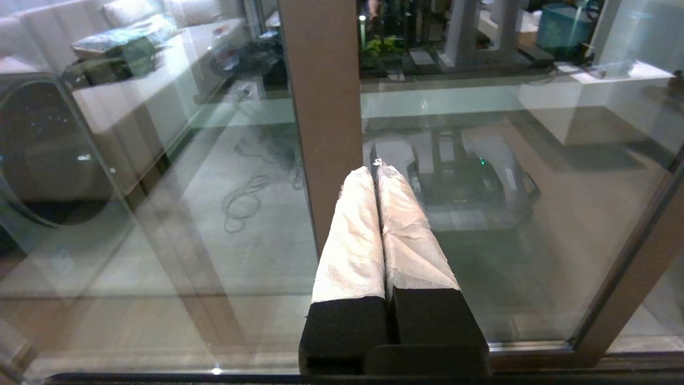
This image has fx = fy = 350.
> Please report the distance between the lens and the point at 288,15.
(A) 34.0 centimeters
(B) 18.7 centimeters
A
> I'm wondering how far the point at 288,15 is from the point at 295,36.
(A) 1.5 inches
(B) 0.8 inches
B
